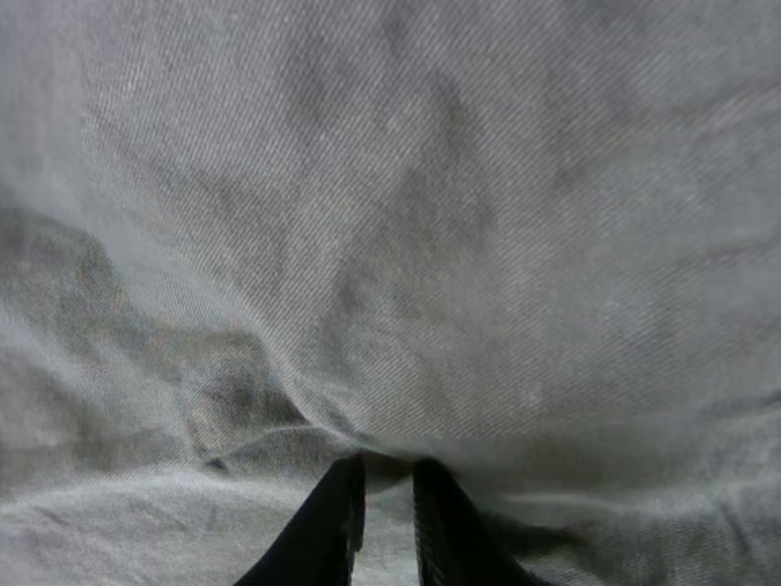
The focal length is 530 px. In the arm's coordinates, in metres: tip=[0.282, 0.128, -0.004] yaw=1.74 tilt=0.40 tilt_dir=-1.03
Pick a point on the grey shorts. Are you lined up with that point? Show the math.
Grey shorts: at (410, 244)
Going straight down, the gripper lands at: (394, 470)
Offset right in the picture ≈ 0.002 m
Offset up in the picture ≈ 0.045 m
Picture right, in the arm's axes = (cos(yaw), sin(yaw)) = (cos(1.74), sin(1.74)) = (-0.168, 0.986)
Picture up, in the arm's axes = (-sin(yaw), cos(yaw)) = (-0.986, -0.168)
Move = offset right × picture right + offset up × picture up = 0.002 × (-0.168, 0.986) + 0.045 × (-0.986, -0.168) = (-0.045, -0.006) m
Target = tip + move = (0.282, 0.128) + (-0.045, -0.006) = (0.237, 0.122) m
Length of the move = √((-0.045)² + (-0.006)²) = 0.045 m
Lined up (within 0.02 m)? 0.045 ≥ 0.02, so no
